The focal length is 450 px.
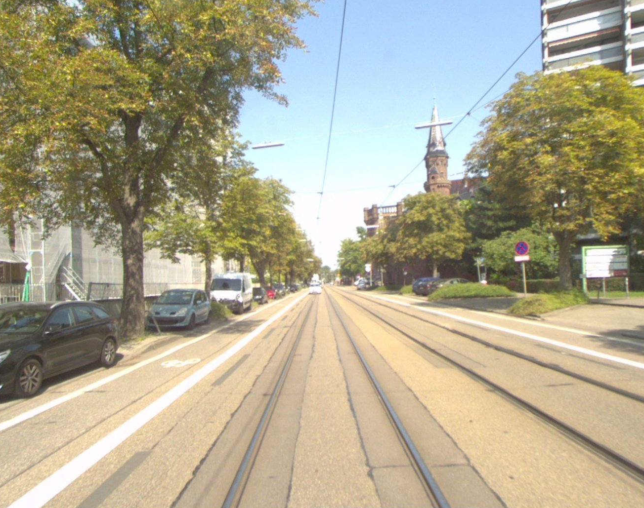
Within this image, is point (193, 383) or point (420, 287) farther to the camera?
point (420, 287)

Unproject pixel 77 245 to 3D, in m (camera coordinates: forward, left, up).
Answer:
(31.56, 17.14, 0.50)

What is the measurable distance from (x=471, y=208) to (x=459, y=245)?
6.40 meters

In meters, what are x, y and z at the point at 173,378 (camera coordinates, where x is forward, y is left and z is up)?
(8.50, 2.86, -2.41)

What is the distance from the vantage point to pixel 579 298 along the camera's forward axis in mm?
19945

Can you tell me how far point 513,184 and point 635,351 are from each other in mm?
14761

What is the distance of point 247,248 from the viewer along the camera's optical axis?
31492 mm

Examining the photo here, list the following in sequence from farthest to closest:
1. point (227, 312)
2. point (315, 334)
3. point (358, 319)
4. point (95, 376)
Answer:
point (227, 312) → point (358, 319) → point (315, 334) → point (95, 376)

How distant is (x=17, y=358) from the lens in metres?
6.85

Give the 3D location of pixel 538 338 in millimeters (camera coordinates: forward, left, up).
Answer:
(11712, -5688, -2244)

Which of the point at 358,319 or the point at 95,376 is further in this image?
the point at 358,319

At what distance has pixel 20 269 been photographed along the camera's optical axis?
28.1 m

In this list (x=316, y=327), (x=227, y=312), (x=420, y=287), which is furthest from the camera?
(x=420, y=287)

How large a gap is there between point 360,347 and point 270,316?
40.5 feet

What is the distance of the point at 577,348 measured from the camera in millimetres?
9981

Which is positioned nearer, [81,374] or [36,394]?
[36,394]

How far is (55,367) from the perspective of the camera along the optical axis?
25.5 ft

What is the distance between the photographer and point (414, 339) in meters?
12.1

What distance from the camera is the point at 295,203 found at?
147ft

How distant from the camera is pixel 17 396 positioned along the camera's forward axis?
6.81m

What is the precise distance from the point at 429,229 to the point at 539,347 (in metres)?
37.0

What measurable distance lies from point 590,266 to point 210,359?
26.1 m

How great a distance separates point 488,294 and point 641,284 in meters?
8.66
